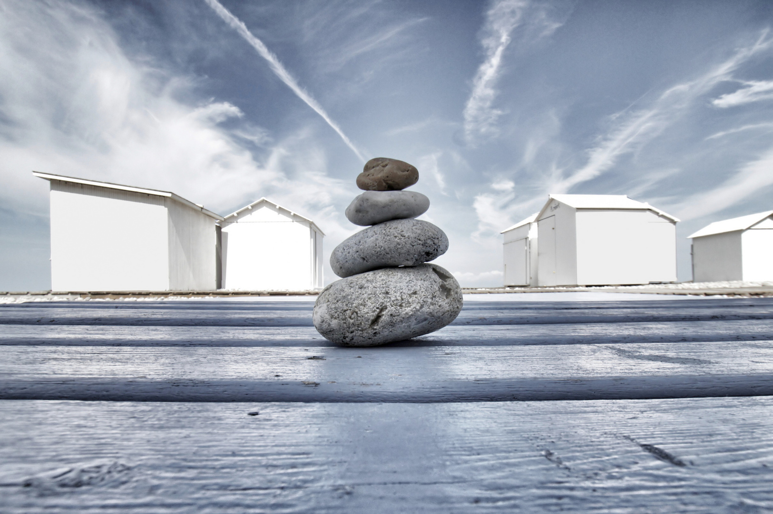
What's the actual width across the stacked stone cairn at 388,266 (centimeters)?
9.2

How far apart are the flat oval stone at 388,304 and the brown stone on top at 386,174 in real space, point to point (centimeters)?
10.3

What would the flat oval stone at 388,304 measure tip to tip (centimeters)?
10.6

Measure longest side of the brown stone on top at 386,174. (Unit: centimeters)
4.8

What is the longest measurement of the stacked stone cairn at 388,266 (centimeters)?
13.4

